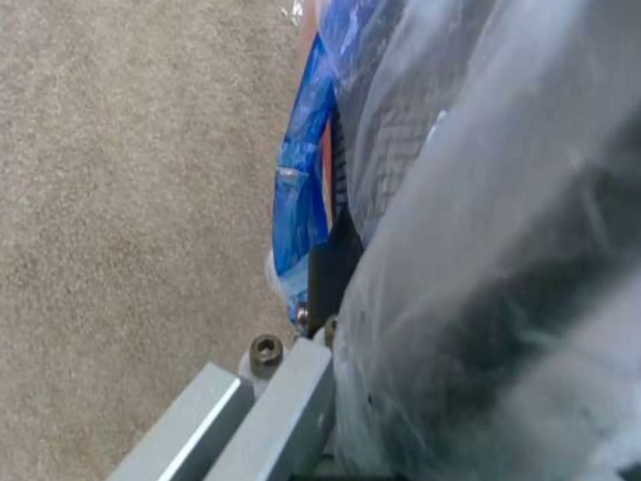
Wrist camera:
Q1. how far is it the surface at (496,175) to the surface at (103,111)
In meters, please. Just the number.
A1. 0.298

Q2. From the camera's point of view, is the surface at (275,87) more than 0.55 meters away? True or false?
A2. False.

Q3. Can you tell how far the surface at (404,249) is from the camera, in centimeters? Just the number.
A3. 6.7

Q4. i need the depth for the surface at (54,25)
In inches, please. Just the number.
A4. 10.4

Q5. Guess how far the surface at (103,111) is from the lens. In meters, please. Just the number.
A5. 0.275

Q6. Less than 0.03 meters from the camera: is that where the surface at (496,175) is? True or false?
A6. False.

